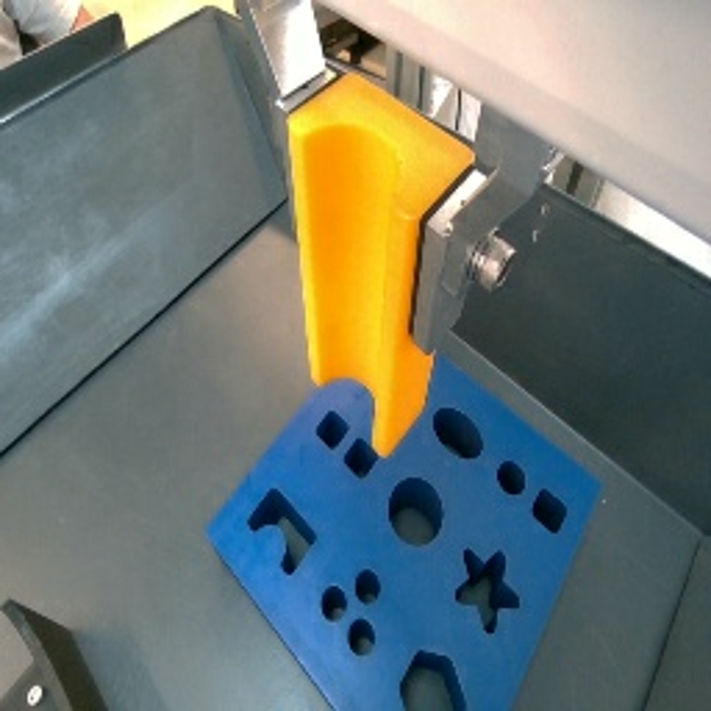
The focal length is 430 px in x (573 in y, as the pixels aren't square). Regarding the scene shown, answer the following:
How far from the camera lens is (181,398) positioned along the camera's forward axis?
0.461 m

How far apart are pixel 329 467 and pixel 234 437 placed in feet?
0.401

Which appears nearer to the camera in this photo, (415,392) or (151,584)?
(415,392)

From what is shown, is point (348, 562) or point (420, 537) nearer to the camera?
point (348, 562)

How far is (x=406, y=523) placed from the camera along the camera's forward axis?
0.387 meters

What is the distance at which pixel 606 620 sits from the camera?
0.347 metres

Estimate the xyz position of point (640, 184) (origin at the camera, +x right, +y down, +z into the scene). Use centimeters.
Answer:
(4.5, -2.0, 6.6)

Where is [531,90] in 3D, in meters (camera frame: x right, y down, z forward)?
(0.031, -0.034, 0.073)

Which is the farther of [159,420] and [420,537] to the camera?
[159,420]

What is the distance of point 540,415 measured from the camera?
433 mm

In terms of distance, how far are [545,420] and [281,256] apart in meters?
0.338

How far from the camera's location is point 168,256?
1.703ft

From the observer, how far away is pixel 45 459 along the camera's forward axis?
43.4 cm

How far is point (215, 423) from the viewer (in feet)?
1.461

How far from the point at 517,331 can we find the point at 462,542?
0.173 metres

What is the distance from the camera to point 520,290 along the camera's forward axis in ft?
1.306

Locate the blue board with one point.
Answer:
(290, 529)

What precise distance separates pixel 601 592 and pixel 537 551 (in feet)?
0.270
